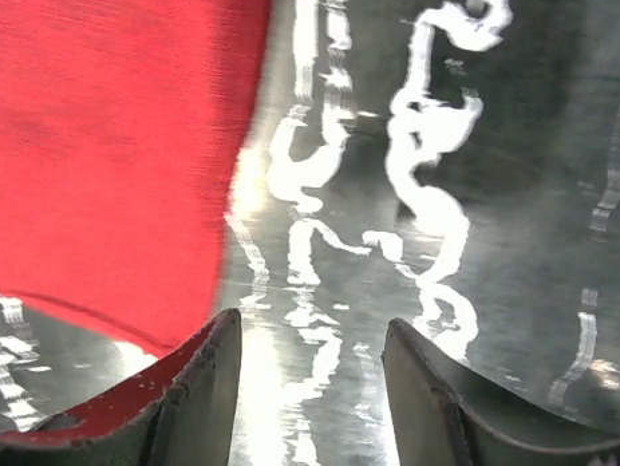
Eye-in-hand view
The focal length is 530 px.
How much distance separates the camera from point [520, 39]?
14.3 cm
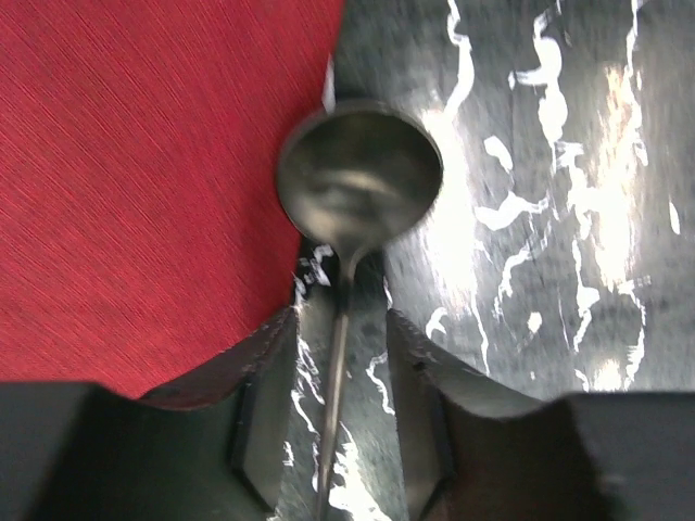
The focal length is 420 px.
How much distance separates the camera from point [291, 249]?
14.3 cm
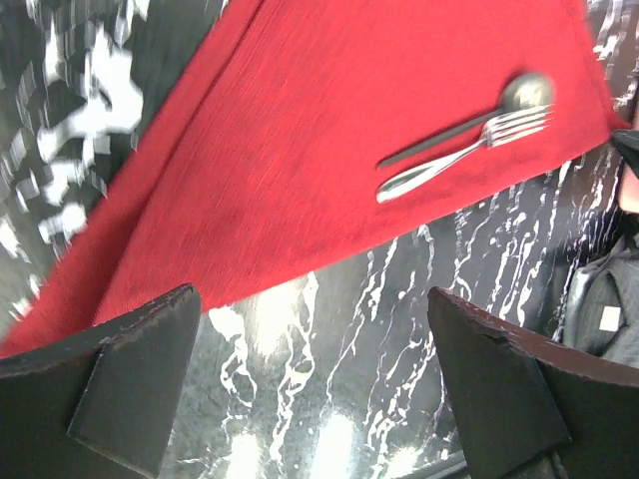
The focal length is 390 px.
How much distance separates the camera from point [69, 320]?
18.6 cm
